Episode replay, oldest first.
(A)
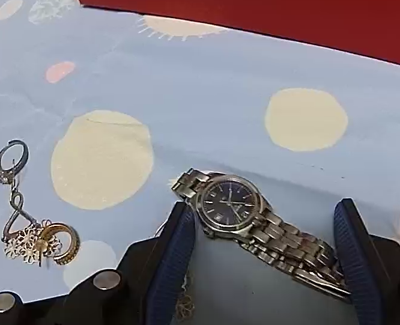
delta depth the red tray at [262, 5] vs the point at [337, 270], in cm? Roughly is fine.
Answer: 5
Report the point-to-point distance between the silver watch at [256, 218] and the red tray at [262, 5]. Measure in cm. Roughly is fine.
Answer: 10
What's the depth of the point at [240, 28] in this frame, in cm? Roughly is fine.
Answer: 18
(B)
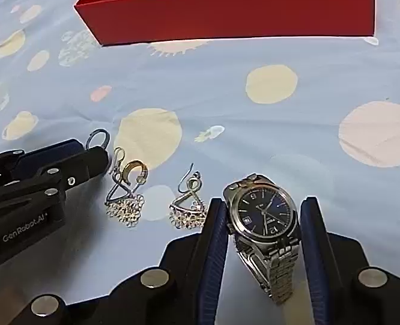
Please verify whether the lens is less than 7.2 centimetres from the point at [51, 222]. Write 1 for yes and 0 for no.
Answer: 0
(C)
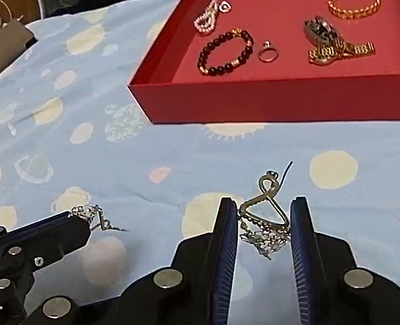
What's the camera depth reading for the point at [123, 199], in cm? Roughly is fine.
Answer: 31
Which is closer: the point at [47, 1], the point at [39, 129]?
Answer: point at [39, 129]
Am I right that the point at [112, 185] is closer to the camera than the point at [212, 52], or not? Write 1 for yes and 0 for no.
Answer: 1
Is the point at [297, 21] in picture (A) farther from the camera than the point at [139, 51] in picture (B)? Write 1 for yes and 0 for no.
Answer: 0
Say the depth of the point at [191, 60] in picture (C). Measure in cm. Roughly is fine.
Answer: 39
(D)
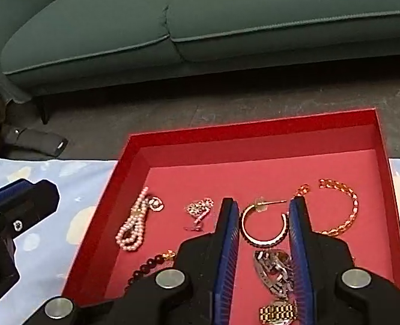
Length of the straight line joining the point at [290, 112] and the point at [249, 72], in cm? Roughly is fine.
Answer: 27
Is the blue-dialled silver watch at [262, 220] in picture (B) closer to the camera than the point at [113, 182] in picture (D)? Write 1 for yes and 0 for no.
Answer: 1
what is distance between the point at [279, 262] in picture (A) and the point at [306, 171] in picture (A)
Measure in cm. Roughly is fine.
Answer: 4
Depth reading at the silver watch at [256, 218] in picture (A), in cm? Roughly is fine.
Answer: 13
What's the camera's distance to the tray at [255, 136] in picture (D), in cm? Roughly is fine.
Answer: 34
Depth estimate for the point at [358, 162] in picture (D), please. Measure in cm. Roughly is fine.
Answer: 31
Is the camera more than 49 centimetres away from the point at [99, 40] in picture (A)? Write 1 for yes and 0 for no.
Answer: 0
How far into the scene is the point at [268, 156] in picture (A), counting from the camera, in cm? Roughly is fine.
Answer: 14
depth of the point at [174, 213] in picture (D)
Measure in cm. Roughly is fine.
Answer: 35
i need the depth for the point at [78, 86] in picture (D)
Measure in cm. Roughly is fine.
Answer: 112
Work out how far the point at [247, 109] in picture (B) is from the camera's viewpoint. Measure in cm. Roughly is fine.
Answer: 23
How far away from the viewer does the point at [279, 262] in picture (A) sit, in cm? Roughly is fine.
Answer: 12
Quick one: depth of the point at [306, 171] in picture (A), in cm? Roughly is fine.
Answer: 14
